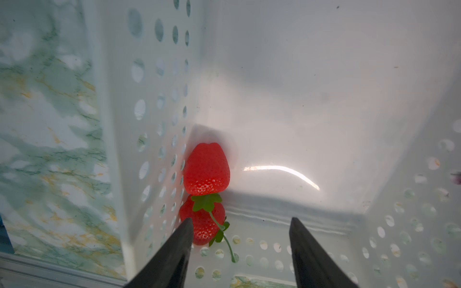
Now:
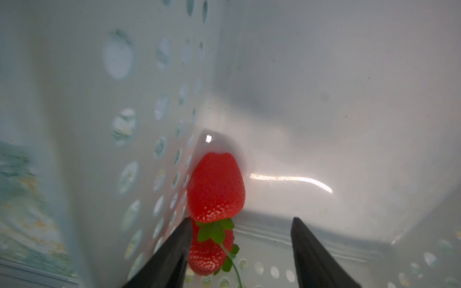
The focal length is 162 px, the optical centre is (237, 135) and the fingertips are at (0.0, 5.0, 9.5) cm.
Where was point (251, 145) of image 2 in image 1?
[234, 136]
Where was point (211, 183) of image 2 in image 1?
[201, 164]
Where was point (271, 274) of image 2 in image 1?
[260, 246]
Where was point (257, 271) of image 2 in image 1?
[248, 244]
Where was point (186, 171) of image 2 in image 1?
[183, 157]
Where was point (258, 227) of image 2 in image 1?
[247, 207]
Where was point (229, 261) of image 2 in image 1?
[221, 232]
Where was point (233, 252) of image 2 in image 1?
[224, 225]
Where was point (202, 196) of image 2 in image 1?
[194, 174]
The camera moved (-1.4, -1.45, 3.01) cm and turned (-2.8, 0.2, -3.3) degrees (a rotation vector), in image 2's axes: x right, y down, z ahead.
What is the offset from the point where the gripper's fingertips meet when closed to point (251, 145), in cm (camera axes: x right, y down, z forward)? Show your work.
In image 1: (234, 136)
Lens distortion: small
Without the rotation = (234, 136) rotated by (2.8, -0.2, 3.3) degrees = (234, 128)
Disparity in x = 234 − 251 = -17 px
Pixels from centre = 234 − 237 = -3 px
Depth = (focal length × move right − pixels from centre × move ahead) ÷ disparity = (162 × (-1.4) − (-3) × 3.01) ÷ (-17) = (-226.8 − (-9.03)) ÷ (-17) = -217.77 ÷ (-17) = 12.8 cm
Right of the camera = (x − centre x) × depth ÷ focal length = (251 − 237) × 12.8 ÷ 162 = 1.1 cm
Down from the camera = (y − centre y) × depth ÷ focal length = (145 − 135) × 12.8 ÷ 162 = 0.8 cm
From the fingertips = (right, down, depth) − fingertips = (1.1, 0.8, 12.8) − (0.0, 5.0, 9.5) = (1.1, -4.2, 3.3) cm
Between the fingers? no
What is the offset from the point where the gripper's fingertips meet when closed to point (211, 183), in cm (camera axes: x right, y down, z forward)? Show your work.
In image 1: (201, 164)
Lens distortion: small
Without the rotation = (201, 164) rotated by (2.8, -0.2, 3.3) degrees = (199, 154)
Disparity in y = 154 − 183 = -29 px
Pixels from centre = 154 − 135 = 19 px
Depth = (focal length × move down − pixels from centre × move ahead) ÷ disparity = (162 × (-1.45) − 19 × 3.01) ÷ (-29) = (-234.9 − 57.19) ÷ (-29) = -292.09 ÷ (-29) = 10.1 cm
Right of the camera ≈ -1.6 cm
Down from the camera ≈ 2.8 cm
From the fingertips = (right, down, depth) − fingertips = (-1.6, 2.8, 10.1) − (0.0, 5.0, 9.5) = (-1.6, -2.2, 0.6) cm
Between the fingers? no
